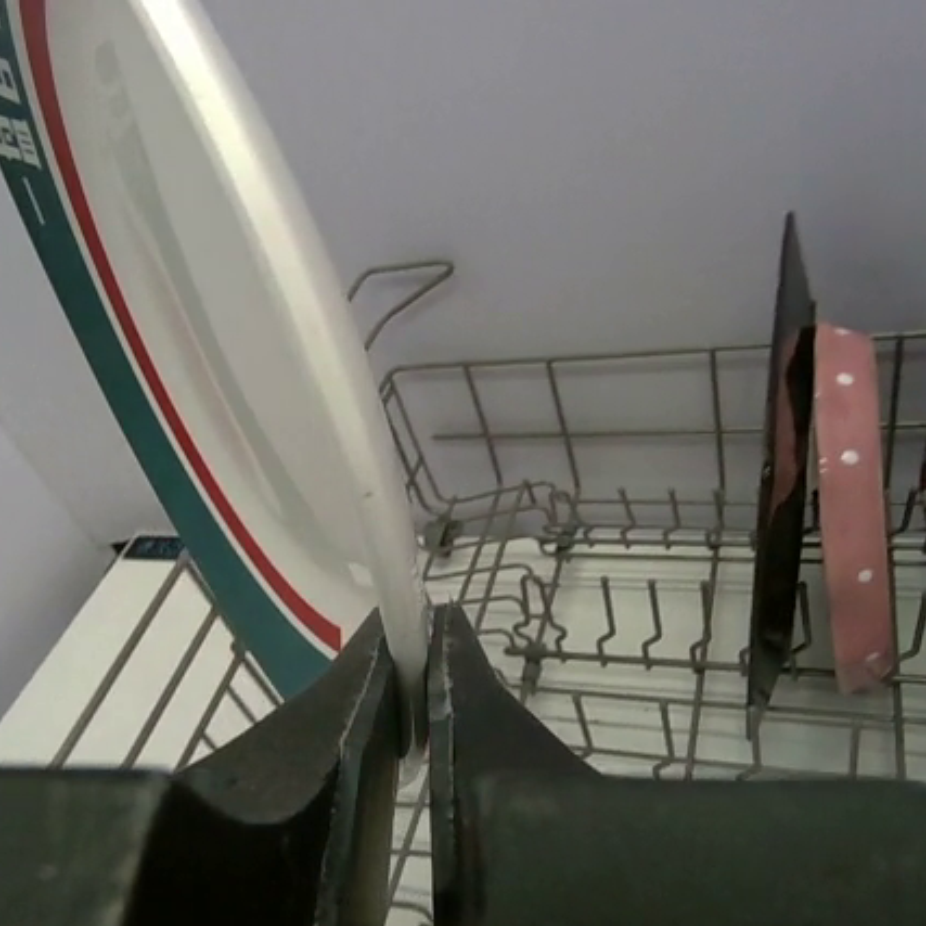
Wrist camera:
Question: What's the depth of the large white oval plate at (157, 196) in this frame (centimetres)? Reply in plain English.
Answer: The large white oval plate at (157, 196) is at a depth of 18.7 cm.

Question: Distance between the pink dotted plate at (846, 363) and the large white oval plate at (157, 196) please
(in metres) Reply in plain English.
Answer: distance from the pink dotted plate at (846, 363) to the large white oval plate at (157, 196) is roughly 0.324 m

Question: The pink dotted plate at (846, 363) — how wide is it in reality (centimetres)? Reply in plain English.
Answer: In reality, the pink dotted plate at (846, 363) is 2.7 cm wide.

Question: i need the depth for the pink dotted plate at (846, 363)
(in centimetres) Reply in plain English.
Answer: The camera is separated from the pink dotted plate at (846, 363) by 39.4 cm.

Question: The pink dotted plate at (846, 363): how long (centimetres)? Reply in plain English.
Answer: Tip to tip, the pink dotted plate at (846, 363) measures about 17.5 cm.

